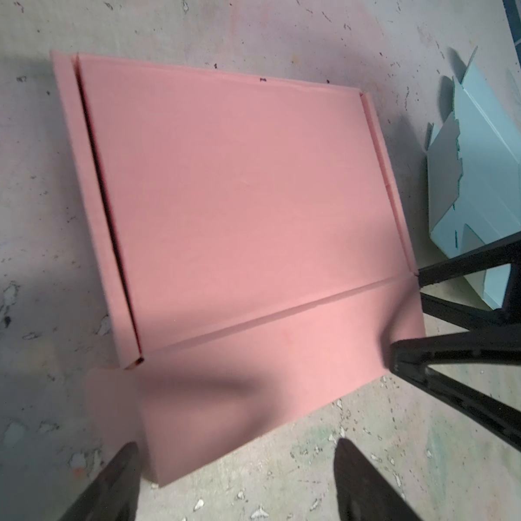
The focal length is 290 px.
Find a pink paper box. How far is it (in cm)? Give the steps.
Location: (245, 212)
Edge pixels: (225, 72), (262, 433)
Span in pixels = sqrt((262 - 225)^2 + (433 - 72)^2) = 363 px
Actual span ≈ 14.3 cm
Distance = focal length * actual span / span in pixels = 290 * 14.3 / 363 = 11.4 cm
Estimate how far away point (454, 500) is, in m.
0.23
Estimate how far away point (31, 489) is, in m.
0.11
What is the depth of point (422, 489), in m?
0.21
